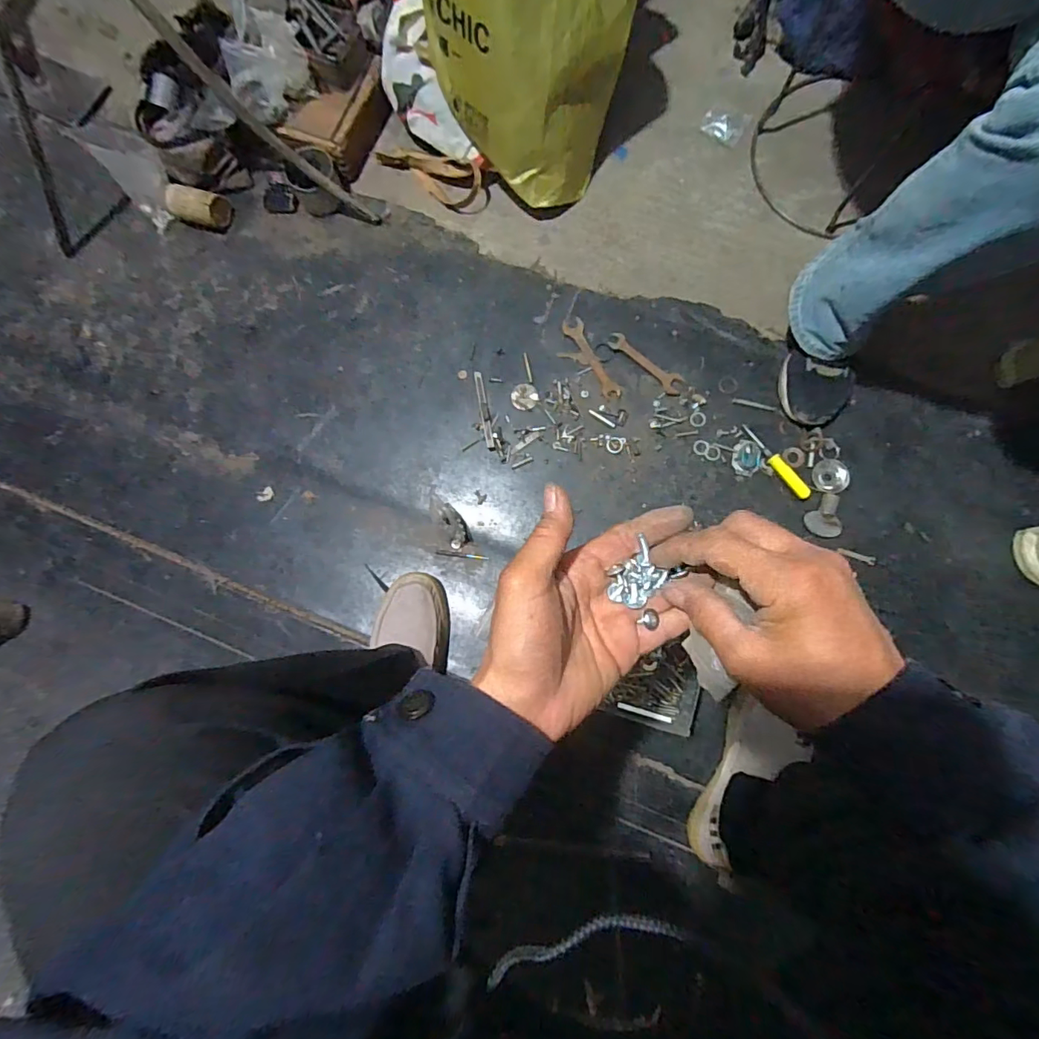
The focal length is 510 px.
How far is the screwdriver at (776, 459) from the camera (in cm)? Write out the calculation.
Edges: (742, 426), (808, 499)
Actual size parallel to the image plane ≈ 13.8 cm
Size in pixels = √((808 − 742)² + (499 − 426)²) = 98 px
Distance from the camera = focal length × actual size ÷ size in pixels = 510 × 13.8 ÷ 98 = 71.8 cm
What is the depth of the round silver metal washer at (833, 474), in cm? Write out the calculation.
Edges: (810, 476), (850, 476)
Actual size parallel to the image plane ≈ 5.6 cm
Size in pixels = 850 − 810 = 40 px
Distance from the camera = focal length × actual size ÷ size in pixels = 510 × 5.6 ÷ 40 = 71.4 cm
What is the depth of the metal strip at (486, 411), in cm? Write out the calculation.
Edges: (475, 371), (492, 451)
Actual size parallel to the image plane ≈ 12.1 cm
Size in pixels = √((492 − 475)² + (451 − 371)²) = 82 px
Distance from the camera = focal length × actual size ÷ size in pixels = 510 × 12.1 ÷ 82 = 75.3 cm
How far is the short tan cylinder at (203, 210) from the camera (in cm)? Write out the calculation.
Edges: (163, 197), (233, 218)
Actual size parallel to the image plane ≈ 11.1 cm
Size in pixels = √((233 − 163)² + (218 − 197)²) = 73 px
Distance from the camera = focal length × actual size ÷ size in pixels = 510 × 11.1 ÷ 73 = 77.5 cm
